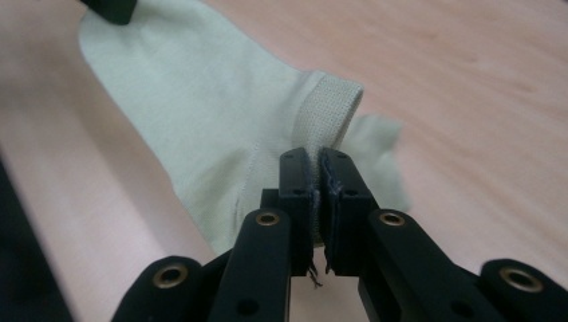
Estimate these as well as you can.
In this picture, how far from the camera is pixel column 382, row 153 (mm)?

approximately 212 millimeters

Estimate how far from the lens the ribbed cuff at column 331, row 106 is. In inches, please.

approximately 4.6 inches

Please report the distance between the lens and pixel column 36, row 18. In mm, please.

approximately 299 millimeters

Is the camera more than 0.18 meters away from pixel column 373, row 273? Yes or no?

no

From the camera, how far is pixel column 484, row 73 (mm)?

approximately 251 millimeters

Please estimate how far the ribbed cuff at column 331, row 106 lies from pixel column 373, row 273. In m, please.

approximately 0.066 meters

